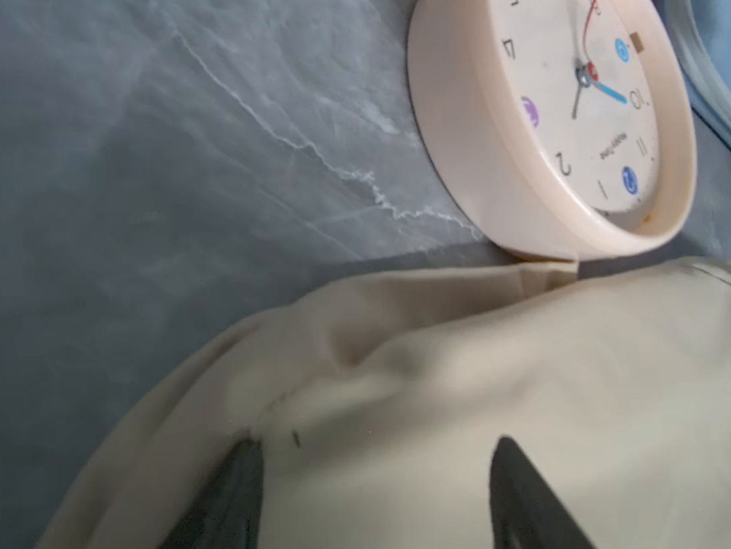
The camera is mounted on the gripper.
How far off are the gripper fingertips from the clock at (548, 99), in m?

approx. 0.119 metres

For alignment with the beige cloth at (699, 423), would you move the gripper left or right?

right

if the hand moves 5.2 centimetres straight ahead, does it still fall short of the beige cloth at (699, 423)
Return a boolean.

true

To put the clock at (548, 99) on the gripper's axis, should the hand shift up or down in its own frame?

up

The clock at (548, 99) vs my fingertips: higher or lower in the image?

higher

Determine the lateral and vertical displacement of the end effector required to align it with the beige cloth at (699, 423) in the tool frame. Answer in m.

0.137 metres to the right, 0.072 metres down

